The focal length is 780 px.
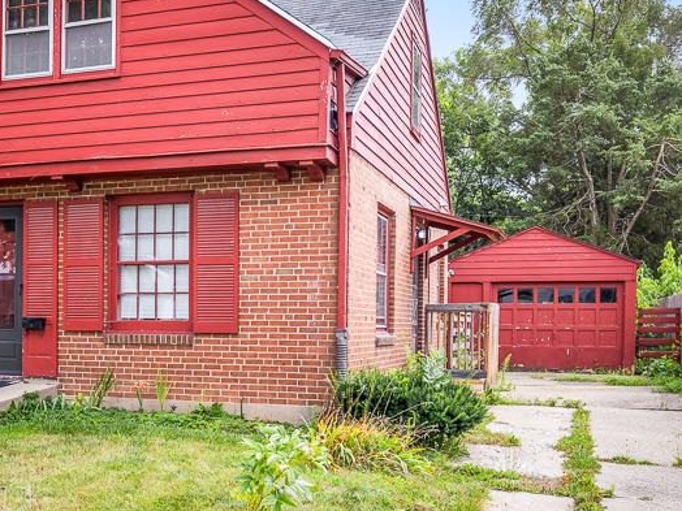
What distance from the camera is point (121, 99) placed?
9152 millimetres

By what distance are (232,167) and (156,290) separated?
1766 millimetres

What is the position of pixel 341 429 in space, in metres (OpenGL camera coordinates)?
(-0.01, -1.54, -6.76)

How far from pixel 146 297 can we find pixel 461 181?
25.9 m

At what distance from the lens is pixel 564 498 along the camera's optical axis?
5.93 m

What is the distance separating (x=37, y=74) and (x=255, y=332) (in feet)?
14.1

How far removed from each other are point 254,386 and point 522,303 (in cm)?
1401

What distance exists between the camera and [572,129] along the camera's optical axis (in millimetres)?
32822

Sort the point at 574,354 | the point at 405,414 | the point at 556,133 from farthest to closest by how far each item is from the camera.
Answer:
1. the point at 556,133
2. the point at 574,354
3. the point at 405,414

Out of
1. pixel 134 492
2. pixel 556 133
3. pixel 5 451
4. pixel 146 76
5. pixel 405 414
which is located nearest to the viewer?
pixel 134 492

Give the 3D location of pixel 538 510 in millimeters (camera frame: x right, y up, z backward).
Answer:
(1365, -1804, -5501)

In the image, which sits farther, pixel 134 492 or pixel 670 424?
pixel 670 424

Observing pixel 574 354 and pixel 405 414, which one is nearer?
pixel 405 414

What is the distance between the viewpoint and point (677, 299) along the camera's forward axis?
21277mm

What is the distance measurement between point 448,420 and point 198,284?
327 cm

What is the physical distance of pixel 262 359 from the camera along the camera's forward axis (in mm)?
8714

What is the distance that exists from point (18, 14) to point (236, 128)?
3.46m

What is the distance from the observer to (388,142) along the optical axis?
36.9 feet

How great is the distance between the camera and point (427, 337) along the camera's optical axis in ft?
44.7

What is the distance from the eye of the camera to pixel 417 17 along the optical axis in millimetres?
13940

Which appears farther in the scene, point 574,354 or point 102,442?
point 574,354

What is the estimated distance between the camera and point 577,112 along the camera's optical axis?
104 ft

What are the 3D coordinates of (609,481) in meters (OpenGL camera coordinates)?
(2.21, -1.91, -6.62)
